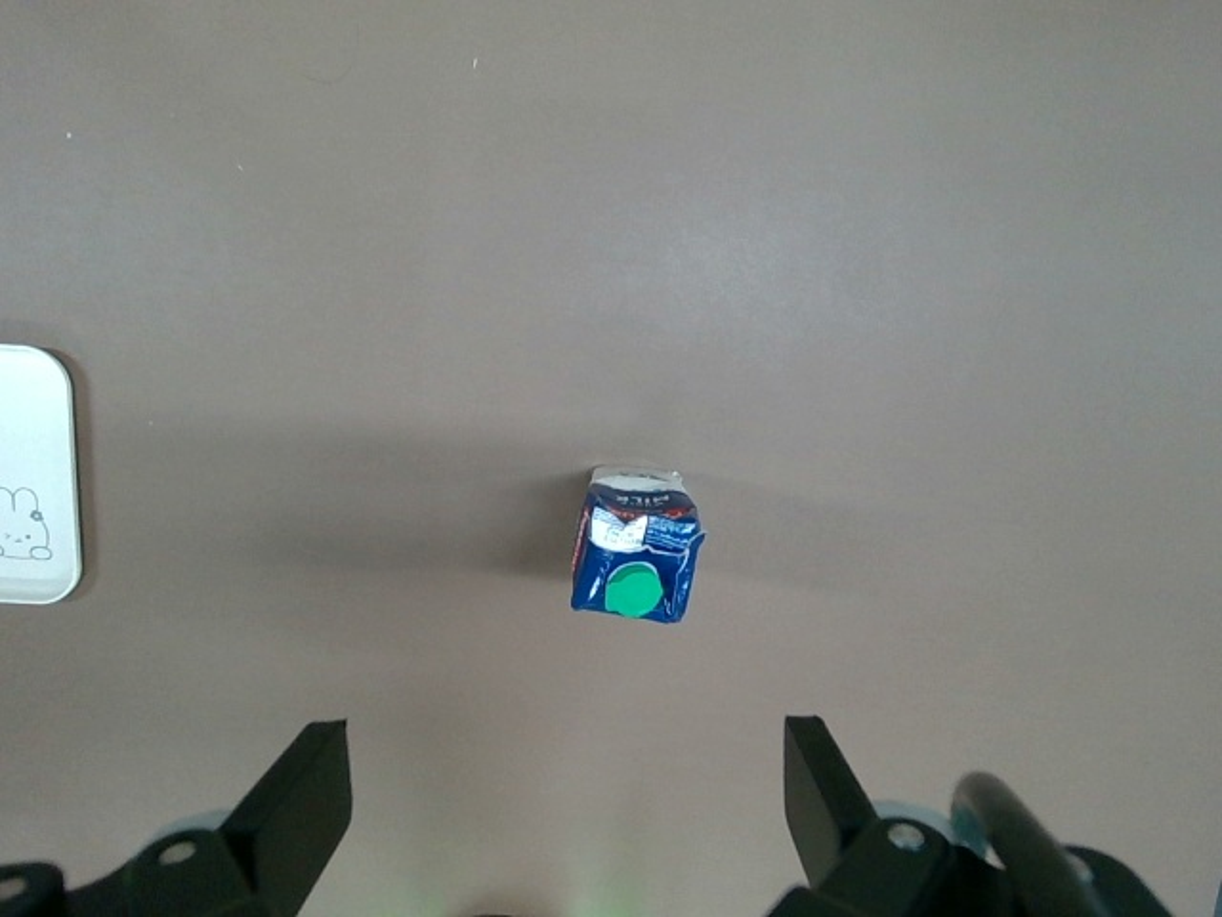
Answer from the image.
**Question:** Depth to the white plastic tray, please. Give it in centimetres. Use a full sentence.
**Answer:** The white plastic tray sits 62.9 cm from the camera.

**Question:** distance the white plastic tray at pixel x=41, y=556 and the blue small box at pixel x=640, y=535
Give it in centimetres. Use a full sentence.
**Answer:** distance from the white plastic tray at pixel x=41, y=556 to the blue small box at pixel x=640, y=535 is roughly 54.7 cm

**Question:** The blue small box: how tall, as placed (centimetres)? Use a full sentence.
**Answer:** As it sits, the blue small box is 20.1 cm tall.

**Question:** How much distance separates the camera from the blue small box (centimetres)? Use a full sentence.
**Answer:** Relative to the camera, the blue small box sits at a depth of 42.9 cm.

